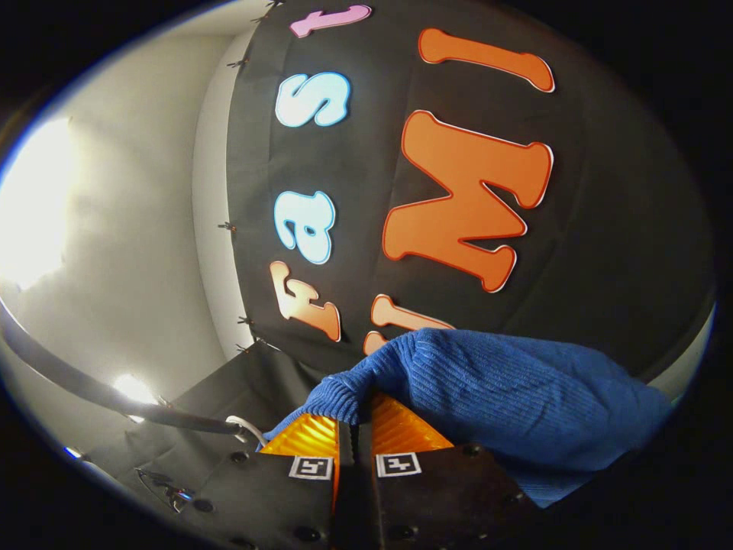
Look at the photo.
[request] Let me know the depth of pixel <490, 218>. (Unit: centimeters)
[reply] 44.3
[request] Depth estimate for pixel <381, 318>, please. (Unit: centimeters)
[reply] 69.3
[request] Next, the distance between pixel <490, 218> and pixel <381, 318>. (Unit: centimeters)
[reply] 42.3
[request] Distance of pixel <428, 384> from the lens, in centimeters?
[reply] 11.6
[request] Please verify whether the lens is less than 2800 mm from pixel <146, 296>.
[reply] yes
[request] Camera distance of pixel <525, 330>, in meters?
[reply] 0.533
